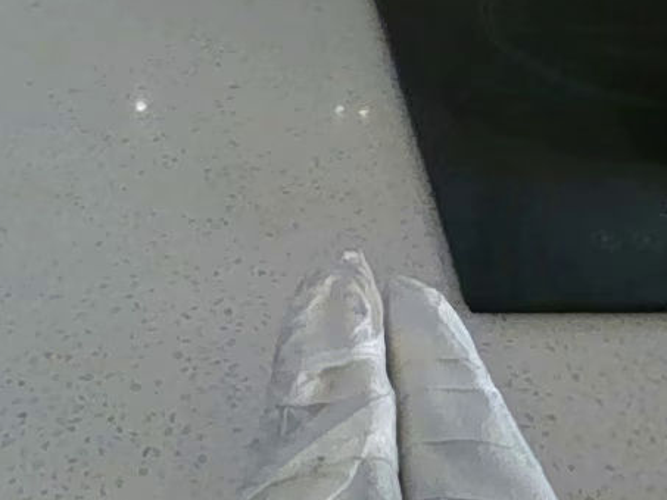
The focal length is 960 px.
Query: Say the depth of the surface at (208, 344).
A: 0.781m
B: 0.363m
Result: B: 0.363m
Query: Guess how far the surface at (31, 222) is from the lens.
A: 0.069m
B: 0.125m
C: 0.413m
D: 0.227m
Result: C: 0.413m
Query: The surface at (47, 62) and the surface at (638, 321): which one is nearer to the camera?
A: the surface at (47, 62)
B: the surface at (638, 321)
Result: B: the surface at (638, 321)
